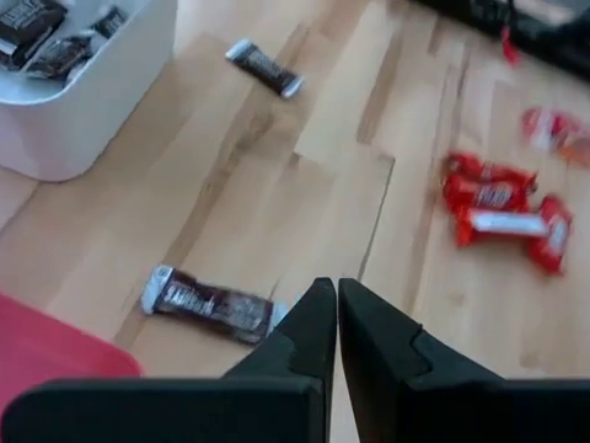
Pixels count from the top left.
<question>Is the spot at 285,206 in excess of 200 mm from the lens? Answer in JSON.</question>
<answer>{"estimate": true}</answer>
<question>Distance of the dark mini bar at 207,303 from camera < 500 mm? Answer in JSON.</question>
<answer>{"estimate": true}</answer>
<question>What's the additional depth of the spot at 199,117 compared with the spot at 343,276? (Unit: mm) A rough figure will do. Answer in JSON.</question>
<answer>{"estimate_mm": 44}</answer>
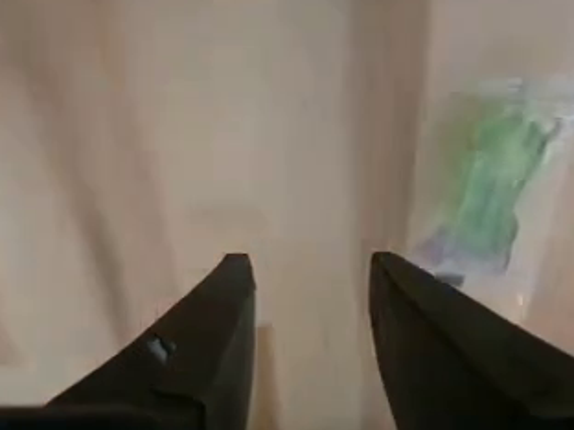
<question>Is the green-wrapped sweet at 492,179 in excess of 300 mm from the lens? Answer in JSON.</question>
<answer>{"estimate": false}</answer>
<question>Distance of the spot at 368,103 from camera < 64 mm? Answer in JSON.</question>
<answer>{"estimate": false}</answer>
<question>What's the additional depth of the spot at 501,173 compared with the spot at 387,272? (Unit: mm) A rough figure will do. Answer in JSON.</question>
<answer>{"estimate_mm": 74}</answer>
